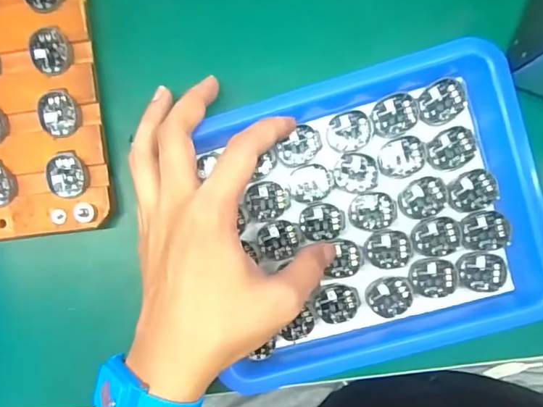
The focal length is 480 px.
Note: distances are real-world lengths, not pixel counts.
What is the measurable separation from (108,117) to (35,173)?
2.44 inches

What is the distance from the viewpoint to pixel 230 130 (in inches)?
12.04

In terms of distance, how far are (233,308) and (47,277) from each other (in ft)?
1.18

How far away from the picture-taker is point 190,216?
249 mm

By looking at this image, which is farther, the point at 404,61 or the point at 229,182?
the point at 404,61

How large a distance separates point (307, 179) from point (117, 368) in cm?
16.1

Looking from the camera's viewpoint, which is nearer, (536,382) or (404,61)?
(404,61)

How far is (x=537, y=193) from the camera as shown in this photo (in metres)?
0.29

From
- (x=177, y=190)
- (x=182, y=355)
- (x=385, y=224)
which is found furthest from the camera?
(x=385, y=224)

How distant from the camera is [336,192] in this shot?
12.24 inches

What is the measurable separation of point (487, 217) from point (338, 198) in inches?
3.64

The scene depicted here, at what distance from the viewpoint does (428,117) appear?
310 millimetres

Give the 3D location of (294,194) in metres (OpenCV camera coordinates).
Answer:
(0.014, -0.004, 0.310)

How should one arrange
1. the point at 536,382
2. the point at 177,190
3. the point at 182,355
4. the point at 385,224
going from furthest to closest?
the point at 536,382 > the point at 385,224 > the point at 177,190 > the point at 182,355

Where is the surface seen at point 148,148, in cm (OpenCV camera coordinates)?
(-7.3, -3.1, 28.7)

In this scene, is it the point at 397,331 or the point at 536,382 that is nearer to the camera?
the point at 397,331

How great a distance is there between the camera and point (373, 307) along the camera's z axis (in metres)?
0.30

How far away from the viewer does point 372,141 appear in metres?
0.31

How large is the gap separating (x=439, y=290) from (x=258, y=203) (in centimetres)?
12.7

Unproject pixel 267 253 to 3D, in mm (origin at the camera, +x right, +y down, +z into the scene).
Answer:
(-3, 33, 308)

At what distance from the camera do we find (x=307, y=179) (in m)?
0.31

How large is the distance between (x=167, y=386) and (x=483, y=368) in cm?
30.3

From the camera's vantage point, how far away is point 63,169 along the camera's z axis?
30.6cm
